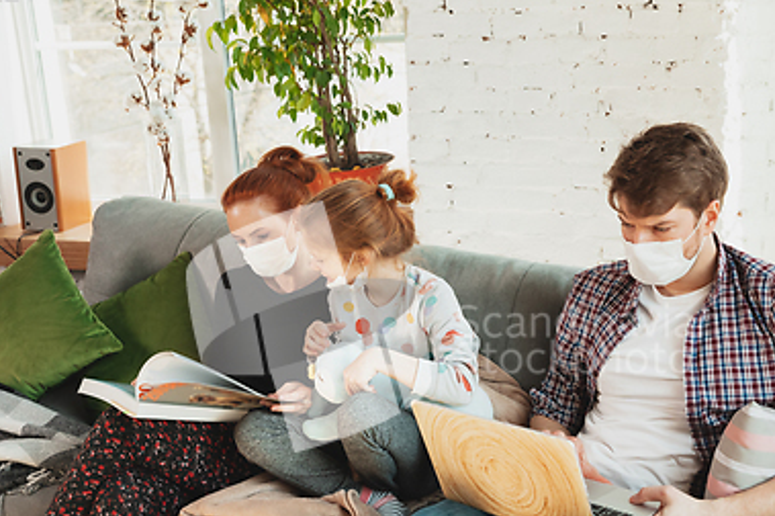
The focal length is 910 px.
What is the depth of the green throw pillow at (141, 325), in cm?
216.0
